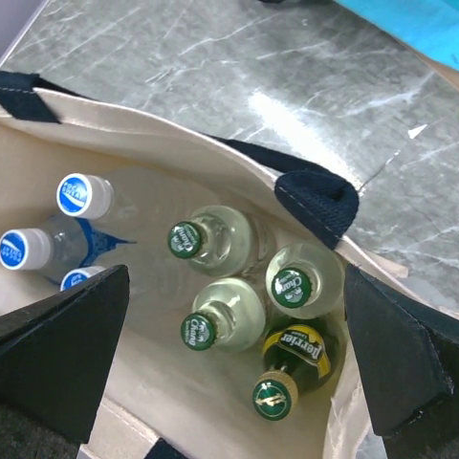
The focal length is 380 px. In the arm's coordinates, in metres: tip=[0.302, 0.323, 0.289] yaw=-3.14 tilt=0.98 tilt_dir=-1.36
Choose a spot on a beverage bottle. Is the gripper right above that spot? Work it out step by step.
Beverage bottle: at (304, 274)
Going straight down, the gripper lands at: (289, 265)
Gap right in the picture ≈ 0.011 m
Gap up in the picture ≈ -0.006 m
Picture right, in the arm's axes = (cos(yaw), sin(yaw)) = (cos(-3.14), sin(-3.14)) = (-1.000, -0.002)
Picture up, in the arm's axes = (-sin(yaw), cos(yaw)) = (0.002, -1.000)
Move = gap right × picture right + gap up × picture up = 0.011 × (-1.000, -0.002) + (-0.006) × (0.002, -1.000) = (-0.011, 0.006) m
Goal = tip + move = (0.302, 0.323) + (-0.011, 0.006) = (0.291, 0.329) m
Length of the move = √((-0.011)² + 0.006²) = 0.013 m
Lined up (within 0.02 m)? 0.013 < 0.02, so yes
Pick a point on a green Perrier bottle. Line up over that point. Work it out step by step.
Green Perrier bottle: at (300, 353)
Going straight down, the gripper lands at: (289, 265)
Gap right in the picture ≈ 0.001 m
Gap up in the picture ≈ -0.066 m
Picture right, in the arm's axes = (cos(yaw), sin(yaw)) = (cos(-3.14), sin(-3.14)) = (-1.000, -0.002)
Picture up, in the arm's axes = (-sin(yaw), cos(yaw)) = (0.002, -1.000)
Move = gap right × picture right + gap up × picture up = 0.001 × (-1.000, -0.002) + (-0.066) × (0.002, -1.000) = (-0.001, 0.066) m
Goal = tip + move = (0.302, 0.323) + (-0.001, 0.066) = (0.301, 0.389) m
Length of the move = √((-0.001)² + 0.066²) = 0.066 m
Already lined up (within 0.02 m)? 0.066 ≥ 0.02, so no
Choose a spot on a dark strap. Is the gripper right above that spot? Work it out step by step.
Dark strap: at (315, 195)
Going straight down, the gripper lands at: (289, 265)
Gap right in the picture ≈ 0.030 m
Gap up in the picture ≈ 0.033 m
Picture right, in the arm's axes = (cos(yaw), sin(yaw)) = (cos(-3.14), sin(-3.14)) = (-1.000, -0.002)
Picture up, in the arm's axes = (-sin(yaw), cos(yaw)) = (0.002, -1.000)
Move = gap right × picture right + gap up × picture up = 0.030 × (-1.000, -0.002) + 0.033 × (0.002, -1.000) = (-0.030, -0.033) m
Goal = tip + move = (0.302, 0.323) + (-0.030, -0.033) = (0.272, 0.290) m
Length of the move = √((-0.030)² + (-0.033)²) = 0.045 m
Lined up (within 0.02 m)? 0.045 ≥ 0.02, so no
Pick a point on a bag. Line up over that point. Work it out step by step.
Bag: at (11, 134)
Going straight down, the gripper lands at: (289, 265)
Gap right in the picture ≈ -0.189 m
Gap up in the picture ≈ 0.092 m
Picture right, in the arm's axes = (cos(yaw), sin(yaw)) = (cos(-3.14), sin(-3.14)) = (-1.000, -0.002)
Picture up, in the arm's axes = (-sin(yaw), cos(yaw)) = (0.002, -1.000)
Move = gap right × picture right + gap up × picture up = -0.189 × (-1.000, -0.002) + 0.092 × (0.002, -1.000) = (0.189, -0.092) m
Goal = tip + move = (0.302, 0.323) + (0.189, -0.092) = (0.491, 0.231) m
Length of the move = √(0.189² + (-0.092)²) = 0.210 m
Already lined up (within 0.02 m)? 0.210 ≥ 0.02, so no
